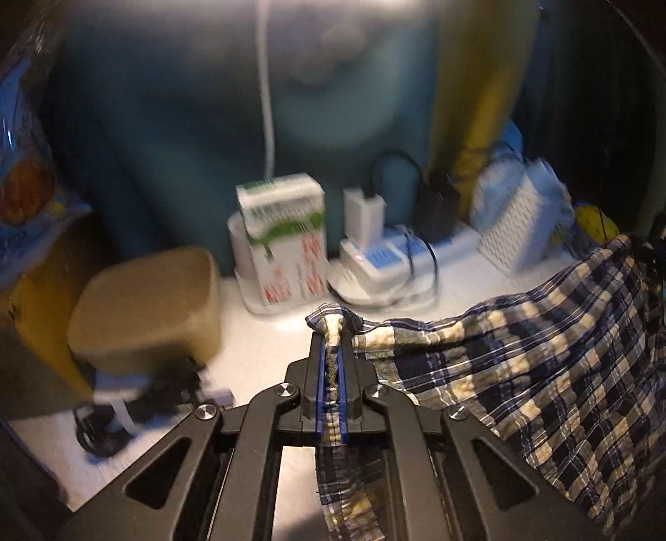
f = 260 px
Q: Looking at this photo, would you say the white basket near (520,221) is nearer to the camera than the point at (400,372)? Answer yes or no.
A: No.
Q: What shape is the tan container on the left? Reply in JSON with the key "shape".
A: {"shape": "rounded rectangular"}
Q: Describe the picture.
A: A gripper holds a plaid cloth over a white table with a carton, a tan container, a power strip with chargers, and some cables.
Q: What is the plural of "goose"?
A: Geese
